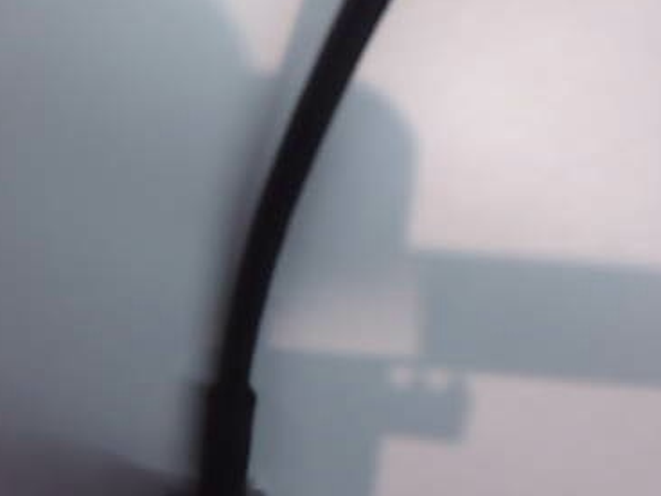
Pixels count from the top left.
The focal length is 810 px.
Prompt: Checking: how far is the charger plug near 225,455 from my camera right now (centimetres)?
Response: 9.7

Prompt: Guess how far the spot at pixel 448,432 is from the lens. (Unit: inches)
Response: 3.9

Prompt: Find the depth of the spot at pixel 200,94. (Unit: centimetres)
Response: 7.7

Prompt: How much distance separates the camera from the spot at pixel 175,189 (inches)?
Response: 3.2

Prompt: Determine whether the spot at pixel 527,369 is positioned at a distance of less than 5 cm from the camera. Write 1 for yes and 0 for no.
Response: 0

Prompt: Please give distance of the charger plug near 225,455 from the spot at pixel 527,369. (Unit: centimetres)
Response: 3.6

